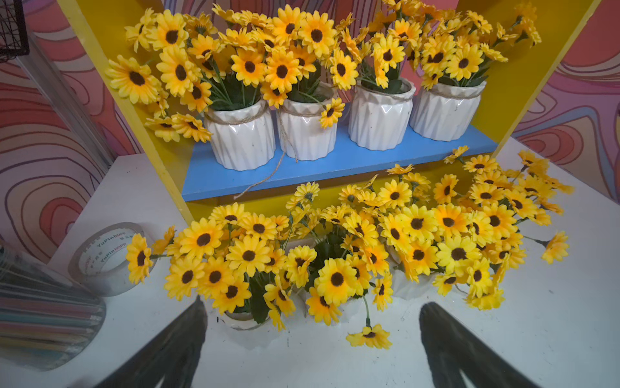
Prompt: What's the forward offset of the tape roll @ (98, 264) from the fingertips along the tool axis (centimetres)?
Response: Roughly 20.2 centimetres.

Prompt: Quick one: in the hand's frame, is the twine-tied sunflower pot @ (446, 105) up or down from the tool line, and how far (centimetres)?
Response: Up: 4.7 centimetres.

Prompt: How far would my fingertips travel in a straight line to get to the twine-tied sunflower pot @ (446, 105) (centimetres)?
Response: Roughly 35.3 centimetres.

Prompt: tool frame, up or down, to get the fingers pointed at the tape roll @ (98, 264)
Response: Down.

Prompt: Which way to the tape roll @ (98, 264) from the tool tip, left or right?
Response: Left.

